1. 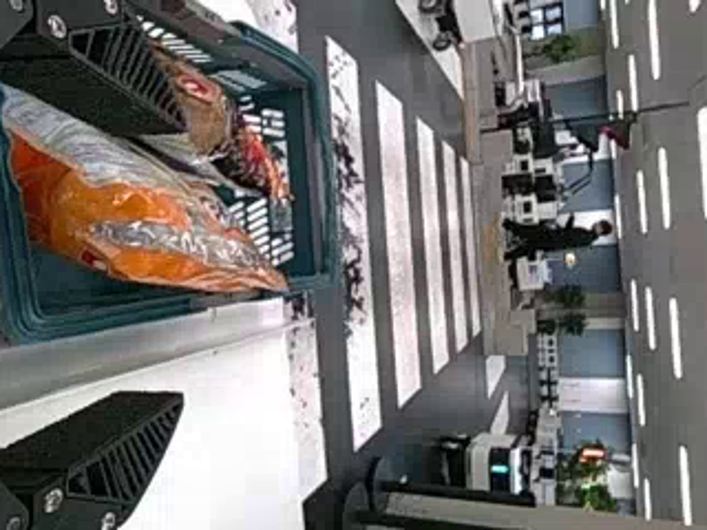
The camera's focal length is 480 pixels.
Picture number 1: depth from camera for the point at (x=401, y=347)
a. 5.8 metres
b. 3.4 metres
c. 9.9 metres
b. 3.4 metres

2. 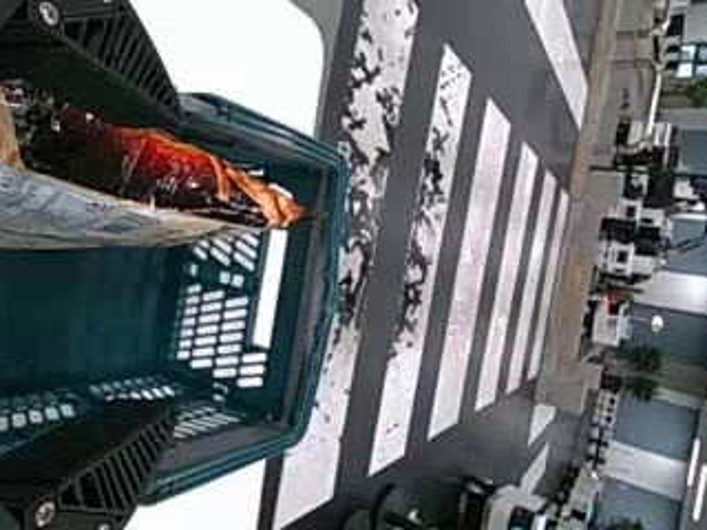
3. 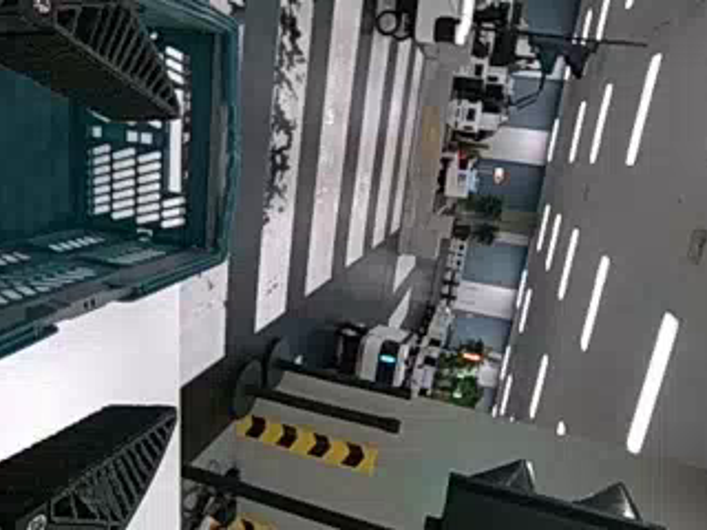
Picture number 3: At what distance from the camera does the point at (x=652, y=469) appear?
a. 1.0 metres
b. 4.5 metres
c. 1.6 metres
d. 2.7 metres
d. 2.7 metres

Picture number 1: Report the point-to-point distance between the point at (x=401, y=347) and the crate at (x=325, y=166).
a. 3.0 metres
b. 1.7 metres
a. 3.0 metres

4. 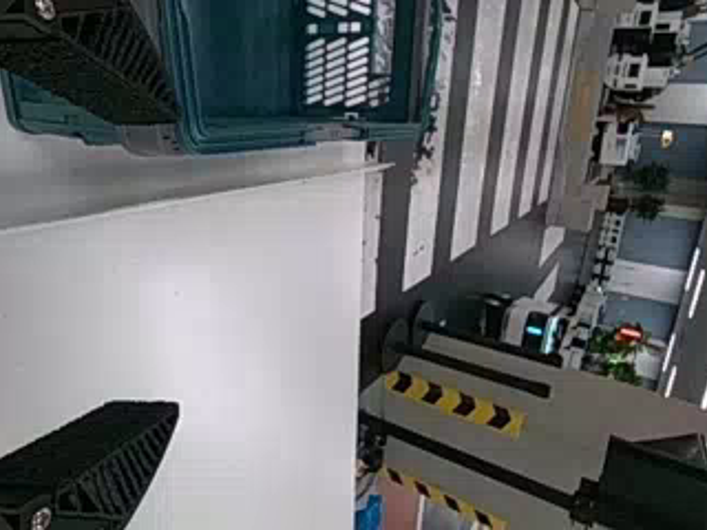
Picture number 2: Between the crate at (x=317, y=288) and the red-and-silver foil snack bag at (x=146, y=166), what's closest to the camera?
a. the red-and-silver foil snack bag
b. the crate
a. the red-and-silver foil snack bag

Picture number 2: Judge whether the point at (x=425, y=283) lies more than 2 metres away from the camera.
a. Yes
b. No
a. Yes

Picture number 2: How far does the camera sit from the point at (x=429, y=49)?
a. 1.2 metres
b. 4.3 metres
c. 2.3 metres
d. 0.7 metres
c. 2.3 metres

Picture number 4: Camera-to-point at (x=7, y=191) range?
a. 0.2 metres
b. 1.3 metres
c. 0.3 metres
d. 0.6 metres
c. 0.3 metres

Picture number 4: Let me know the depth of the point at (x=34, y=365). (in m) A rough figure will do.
0.4 metres

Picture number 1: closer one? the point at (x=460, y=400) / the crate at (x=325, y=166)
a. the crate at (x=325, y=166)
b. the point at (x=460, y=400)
a. the crate at (x=325, y=166)

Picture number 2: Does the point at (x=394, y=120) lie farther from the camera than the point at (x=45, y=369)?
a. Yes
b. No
a. Yes

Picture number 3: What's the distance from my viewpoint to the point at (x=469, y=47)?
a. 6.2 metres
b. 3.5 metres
a. 6.2 metres

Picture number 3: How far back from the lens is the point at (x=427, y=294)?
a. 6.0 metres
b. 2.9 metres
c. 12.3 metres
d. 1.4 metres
c. 12.3 metres

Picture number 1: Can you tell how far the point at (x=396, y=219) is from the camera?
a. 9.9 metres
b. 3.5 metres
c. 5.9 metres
b. 3.5 metres

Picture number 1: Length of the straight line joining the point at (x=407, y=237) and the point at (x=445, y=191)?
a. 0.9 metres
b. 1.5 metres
b. 1.5 metres

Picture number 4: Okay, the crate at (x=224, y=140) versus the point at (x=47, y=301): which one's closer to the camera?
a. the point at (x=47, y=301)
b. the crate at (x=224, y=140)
b. the crate at (x=224, y=140)

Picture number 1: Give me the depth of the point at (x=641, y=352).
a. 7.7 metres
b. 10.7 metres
b. 10.7 metres

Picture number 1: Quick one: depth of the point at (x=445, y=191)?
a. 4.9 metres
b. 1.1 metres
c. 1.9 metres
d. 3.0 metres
a. 4.9 metres

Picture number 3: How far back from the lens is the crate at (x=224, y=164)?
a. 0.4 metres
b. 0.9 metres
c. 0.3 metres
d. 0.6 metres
a. 0.4 metres

